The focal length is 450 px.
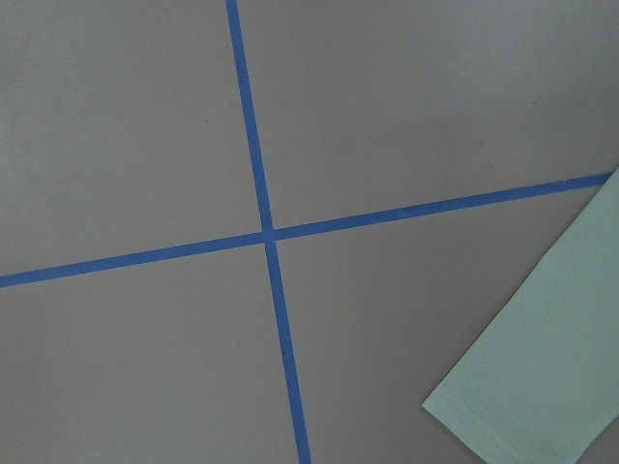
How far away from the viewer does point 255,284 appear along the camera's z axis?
0.388 metres

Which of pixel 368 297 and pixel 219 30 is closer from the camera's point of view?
pixel 368 297

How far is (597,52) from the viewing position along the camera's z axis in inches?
16.29

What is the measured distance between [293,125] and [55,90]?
220 mm

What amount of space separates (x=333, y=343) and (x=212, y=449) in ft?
0.435

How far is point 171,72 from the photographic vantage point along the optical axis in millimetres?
411

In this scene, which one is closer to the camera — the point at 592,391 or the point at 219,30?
the point at 592,391

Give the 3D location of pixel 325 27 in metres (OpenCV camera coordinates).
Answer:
(0.014, -0.192, 0.416)

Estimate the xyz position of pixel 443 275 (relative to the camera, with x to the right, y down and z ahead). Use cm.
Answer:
(11.5, 3.6, 38.9)

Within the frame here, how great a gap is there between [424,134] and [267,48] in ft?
0.537

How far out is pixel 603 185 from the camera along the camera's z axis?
0.399 meters

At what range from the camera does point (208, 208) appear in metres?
0.396

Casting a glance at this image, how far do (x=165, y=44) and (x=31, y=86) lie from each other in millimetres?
128

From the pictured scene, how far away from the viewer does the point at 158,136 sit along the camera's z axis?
15.90 inches

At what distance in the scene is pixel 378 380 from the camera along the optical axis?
0.378 metres

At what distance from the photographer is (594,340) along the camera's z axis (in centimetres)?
38.1

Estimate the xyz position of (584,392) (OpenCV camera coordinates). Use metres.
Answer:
(0.231, 0.133, 0.376)

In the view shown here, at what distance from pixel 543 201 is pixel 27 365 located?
0.467m

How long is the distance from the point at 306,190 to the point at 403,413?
20.6cm

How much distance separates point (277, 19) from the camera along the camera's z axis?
0.417m

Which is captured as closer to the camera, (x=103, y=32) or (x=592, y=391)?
(x=592, y=391)
